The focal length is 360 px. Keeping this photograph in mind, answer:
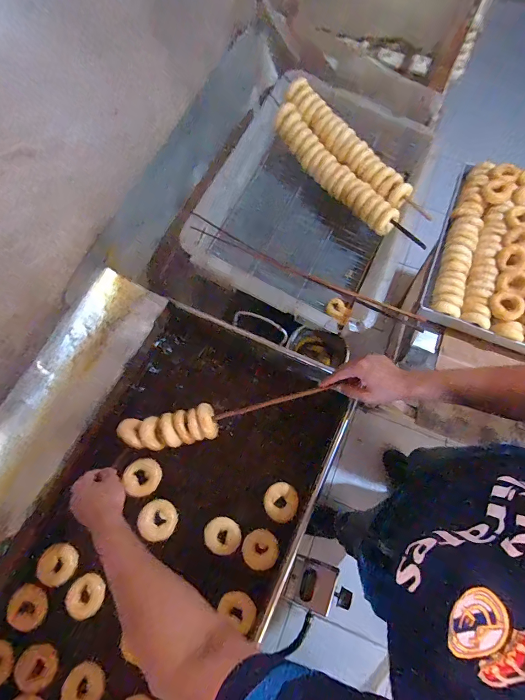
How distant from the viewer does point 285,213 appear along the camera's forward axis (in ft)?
3.355

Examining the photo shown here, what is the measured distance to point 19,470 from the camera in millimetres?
712

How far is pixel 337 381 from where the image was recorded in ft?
2.202

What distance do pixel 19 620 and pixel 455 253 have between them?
1.252 m

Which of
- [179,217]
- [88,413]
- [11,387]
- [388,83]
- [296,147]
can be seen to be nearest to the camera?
[11,387]

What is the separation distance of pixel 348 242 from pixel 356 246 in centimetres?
2.6

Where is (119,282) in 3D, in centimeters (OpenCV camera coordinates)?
(-31.4, -14.7, 81.7)

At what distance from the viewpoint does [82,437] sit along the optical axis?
78.3 cm

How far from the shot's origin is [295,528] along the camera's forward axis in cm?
72.3

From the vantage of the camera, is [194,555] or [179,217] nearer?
[194,555]

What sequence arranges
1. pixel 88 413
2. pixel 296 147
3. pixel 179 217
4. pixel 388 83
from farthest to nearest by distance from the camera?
pixel 388 83 > pixel 296 147 > pixel 179 217 > pixel 88 413

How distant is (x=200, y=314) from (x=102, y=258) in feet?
0.755

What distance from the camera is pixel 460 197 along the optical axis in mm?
1021

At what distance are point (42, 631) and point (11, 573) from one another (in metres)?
0.133

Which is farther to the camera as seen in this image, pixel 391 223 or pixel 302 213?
pixel 302 213

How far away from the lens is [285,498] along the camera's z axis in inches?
28.97

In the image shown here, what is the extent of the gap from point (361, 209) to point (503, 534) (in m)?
0.828

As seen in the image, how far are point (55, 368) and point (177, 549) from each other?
43.4cm

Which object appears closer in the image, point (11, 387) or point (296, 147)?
point (11, 387)

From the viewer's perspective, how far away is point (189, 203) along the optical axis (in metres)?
0.876

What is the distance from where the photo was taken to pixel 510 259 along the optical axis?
0.889 m

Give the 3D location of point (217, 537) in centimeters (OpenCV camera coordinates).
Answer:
(-9.1, 38.1, 72.6)

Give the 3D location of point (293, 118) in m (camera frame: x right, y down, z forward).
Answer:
(0.084, -0.613, 0.981)
